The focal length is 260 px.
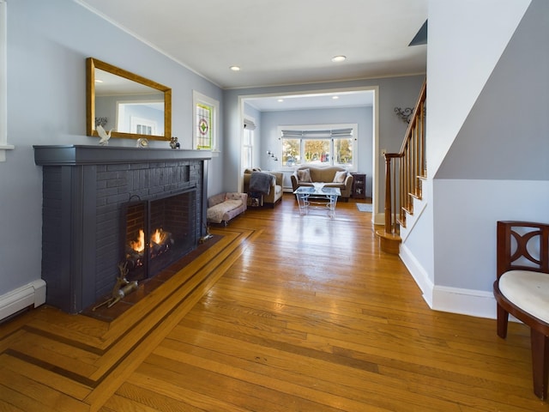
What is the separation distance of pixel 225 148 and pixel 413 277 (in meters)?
4.13

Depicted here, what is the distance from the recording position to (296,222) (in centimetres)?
456

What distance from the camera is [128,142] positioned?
2873 millimetres

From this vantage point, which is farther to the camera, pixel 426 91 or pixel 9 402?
pixel 426 91

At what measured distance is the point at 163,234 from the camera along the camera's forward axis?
112 inches

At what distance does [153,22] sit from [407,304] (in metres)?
3.58

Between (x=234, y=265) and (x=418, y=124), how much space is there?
2.27 m

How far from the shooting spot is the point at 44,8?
1969mm

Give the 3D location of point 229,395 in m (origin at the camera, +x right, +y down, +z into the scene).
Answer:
(-0.21, 0.89, 1.21)

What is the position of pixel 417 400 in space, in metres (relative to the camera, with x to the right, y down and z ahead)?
(0.66, 0.90, 1.19)

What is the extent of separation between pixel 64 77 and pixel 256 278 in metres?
2.37

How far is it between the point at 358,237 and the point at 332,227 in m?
0.61

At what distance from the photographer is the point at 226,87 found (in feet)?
16.8

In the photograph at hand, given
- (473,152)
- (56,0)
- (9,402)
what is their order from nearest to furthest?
(9,402)
(473,152)
(56,0)

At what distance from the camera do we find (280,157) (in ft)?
27.8

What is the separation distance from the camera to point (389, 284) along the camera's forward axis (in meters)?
2.33

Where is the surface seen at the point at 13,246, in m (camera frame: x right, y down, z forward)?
(-1.83, 0.29, 1.81)

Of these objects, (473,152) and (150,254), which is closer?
(473,152)

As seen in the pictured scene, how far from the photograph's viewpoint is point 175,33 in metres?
2.92

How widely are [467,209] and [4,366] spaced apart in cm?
293

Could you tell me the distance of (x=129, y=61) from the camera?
2869 mm

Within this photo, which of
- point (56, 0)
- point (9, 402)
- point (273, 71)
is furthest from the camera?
point (273, 71)

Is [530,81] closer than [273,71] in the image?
Yes
